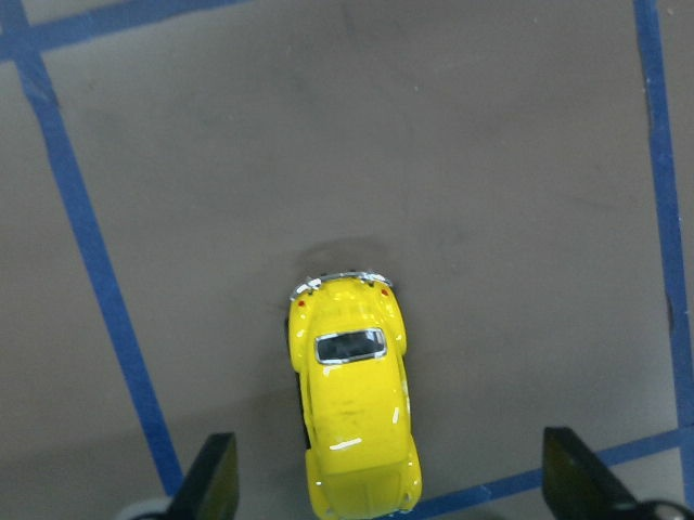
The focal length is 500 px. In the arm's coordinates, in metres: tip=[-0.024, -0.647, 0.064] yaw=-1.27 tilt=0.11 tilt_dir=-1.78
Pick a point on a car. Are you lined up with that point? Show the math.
Car: pixel (345, 325)
Going straight down, the gripper lands at: (377, 414)
Gap right in the image: about -0.011 m
Gap up in the image: about 0.032 m
Image right, in the arm's axes = (cos(yaw), sin(yaw)) = (cos(-1.27), sin(-1.27)) = (0.296, -0.955)
Image up, in the arm's axes = (-sin(yaw), cos(yaw)) = (0.955, 0.296)
Move = gap right * image right + gap up * image up = -0.011 * (0.296, -0.955) + 0.032 * (0.955, 0.296) = (0.027, 0.020) m
New position = tip + move = (-0.024, -0.647) + (0.027, 0.020) = (0.003, -0.627) m
Length of the move = sqrt(0.027^2 + 0.020^2) = 0.034 m
Lined up (within 0.02 m)? 0.034 >= 0.02, so no
